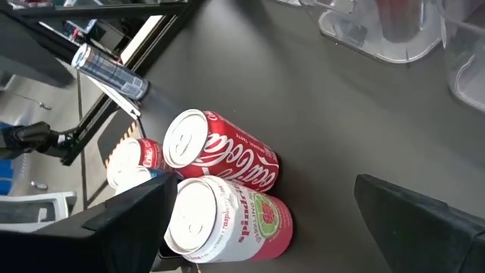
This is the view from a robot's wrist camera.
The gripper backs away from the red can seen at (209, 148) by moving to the right.
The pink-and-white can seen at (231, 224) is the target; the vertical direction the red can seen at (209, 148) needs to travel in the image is down.
